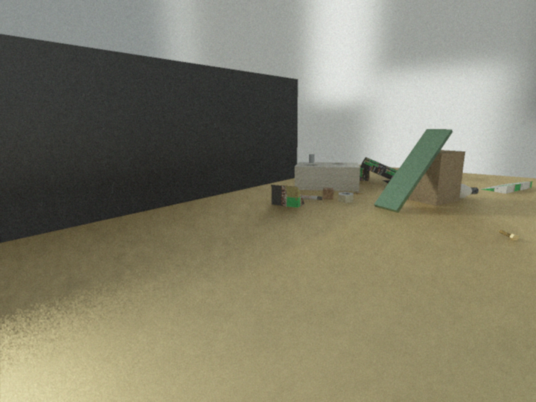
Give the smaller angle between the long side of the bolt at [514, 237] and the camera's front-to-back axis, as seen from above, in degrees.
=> 2°
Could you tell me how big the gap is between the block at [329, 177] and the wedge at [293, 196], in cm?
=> 13cm
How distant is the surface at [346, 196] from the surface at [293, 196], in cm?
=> 12cm
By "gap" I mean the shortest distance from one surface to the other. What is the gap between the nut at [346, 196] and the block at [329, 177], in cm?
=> 9cm
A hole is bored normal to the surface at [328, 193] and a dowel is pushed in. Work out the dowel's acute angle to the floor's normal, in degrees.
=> 89°
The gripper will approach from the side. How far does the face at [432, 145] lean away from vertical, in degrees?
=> 45°
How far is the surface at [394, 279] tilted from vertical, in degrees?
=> 90°
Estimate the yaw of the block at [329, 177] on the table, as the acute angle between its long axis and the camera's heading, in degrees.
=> 78°
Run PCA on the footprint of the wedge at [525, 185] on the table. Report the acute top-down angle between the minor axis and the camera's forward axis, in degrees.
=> 30°
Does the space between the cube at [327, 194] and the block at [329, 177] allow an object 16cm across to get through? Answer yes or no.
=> no
